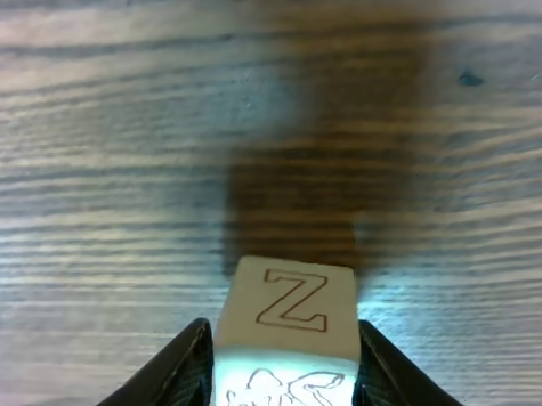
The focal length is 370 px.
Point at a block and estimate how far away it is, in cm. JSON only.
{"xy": [288, 337], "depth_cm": 7.8}
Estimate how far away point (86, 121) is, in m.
0.090
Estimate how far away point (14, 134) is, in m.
0.094
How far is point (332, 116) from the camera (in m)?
0.083
